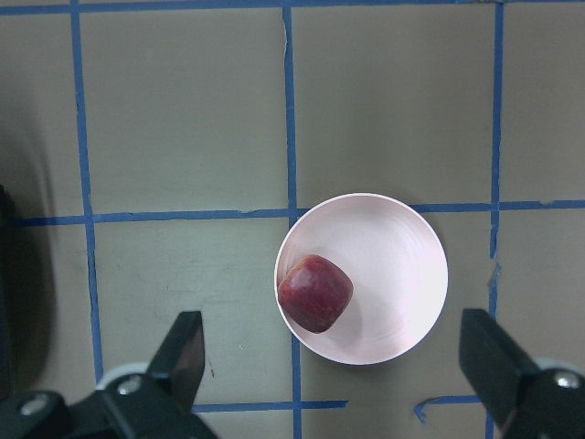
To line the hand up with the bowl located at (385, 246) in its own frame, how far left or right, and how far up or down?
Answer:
Right 81 millimetres; down 66 millimetres.
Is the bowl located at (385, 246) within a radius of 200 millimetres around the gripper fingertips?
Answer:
No.
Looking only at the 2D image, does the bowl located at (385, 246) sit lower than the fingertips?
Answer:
No.
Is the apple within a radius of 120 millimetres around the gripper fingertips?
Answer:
No.
